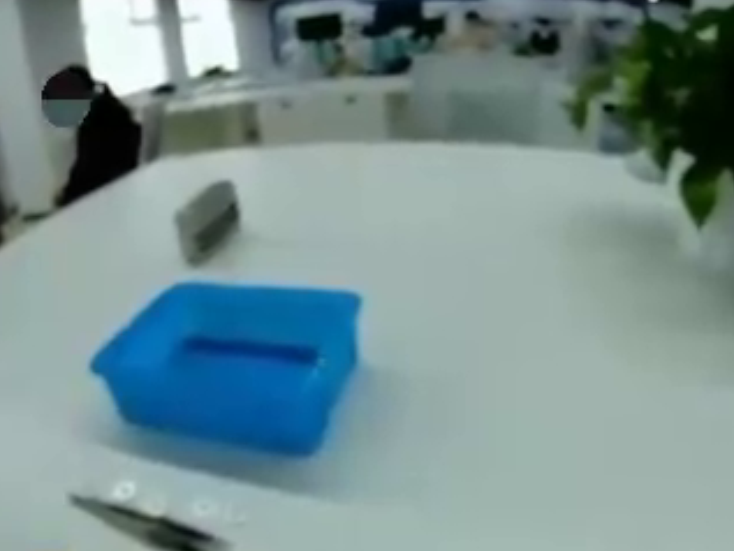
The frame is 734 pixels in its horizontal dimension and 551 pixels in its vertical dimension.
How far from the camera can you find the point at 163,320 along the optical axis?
0.380 metres

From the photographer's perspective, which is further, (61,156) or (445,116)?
(61,156)

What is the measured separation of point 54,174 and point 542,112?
3514mm

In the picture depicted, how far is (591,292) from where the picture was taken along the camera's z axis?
453 millimetres

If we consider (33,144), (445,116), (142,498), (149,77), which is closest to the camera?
(142,498)

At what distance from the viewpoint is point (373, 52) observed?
489.5cm

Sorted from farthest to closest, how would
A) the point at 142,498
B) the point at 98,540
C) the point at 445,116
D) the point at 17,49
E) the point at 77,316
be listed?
the point at 17,49
the point at 445,116
the point at 77,316
the point at 142,498
the point at 98,540

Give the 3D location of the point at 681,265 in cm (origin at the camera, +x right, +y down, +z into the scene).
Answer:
(37.2, -2.3, 49.9)

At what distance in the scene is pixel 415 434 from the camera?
11.94 inches

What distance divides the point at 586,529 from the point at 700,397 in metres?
0.165

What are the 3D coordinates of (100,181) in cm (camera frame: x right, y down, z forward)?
(-103.1, -39.5, 171.9)

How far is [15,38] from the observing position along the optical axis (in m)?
2.757

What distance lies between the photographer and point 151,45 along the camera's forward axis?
485.5 cm

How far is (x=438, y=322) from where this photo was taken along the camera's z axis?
0.419m

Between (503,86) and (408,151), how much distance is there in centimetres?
71.8

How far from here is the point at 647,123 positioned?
1.512ft

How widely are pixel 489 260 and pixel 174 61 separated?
19.111 feet

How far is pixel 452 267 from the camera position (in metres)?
0.511

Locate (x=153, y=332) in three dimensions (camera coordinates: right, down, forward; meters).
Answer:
(-0.170, 0.043, 0.368)

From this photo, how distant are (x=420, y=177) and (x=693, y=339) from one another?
1.760ft

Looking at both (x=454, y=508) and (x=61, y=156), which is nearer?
(x=454, y=508)

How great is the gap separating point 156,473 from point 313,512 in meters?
0.110

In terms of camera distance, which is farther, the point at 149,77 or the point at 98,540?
the point at 149,77
